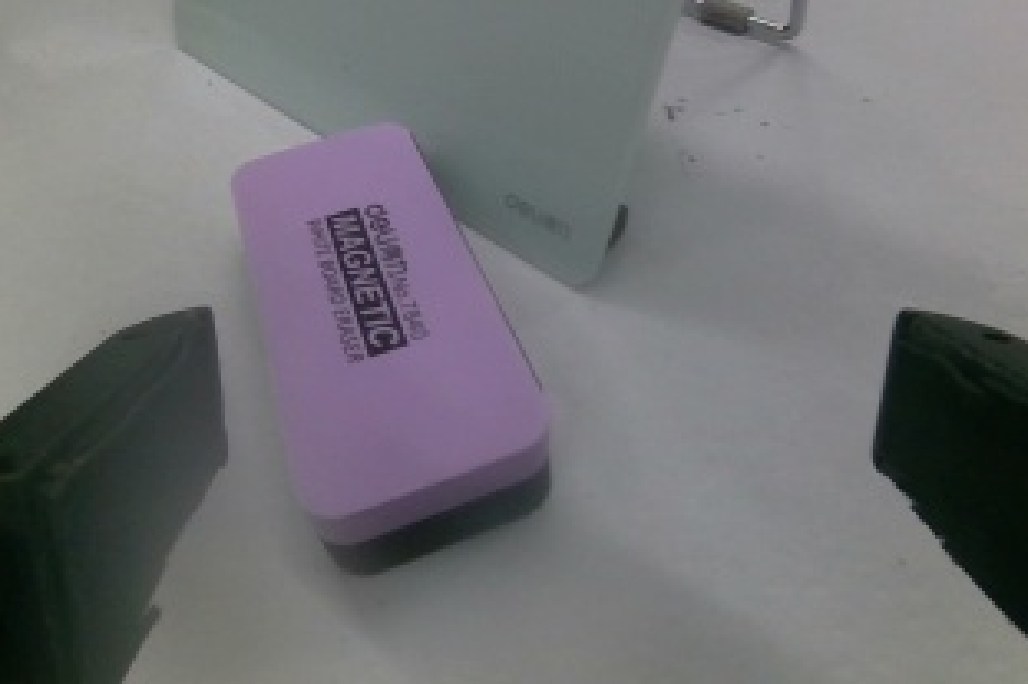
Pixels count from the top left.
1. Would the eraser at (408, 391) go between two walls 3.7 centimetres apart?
no
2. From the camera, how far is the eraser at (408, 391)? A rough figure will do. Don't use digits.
fourteen centimetres
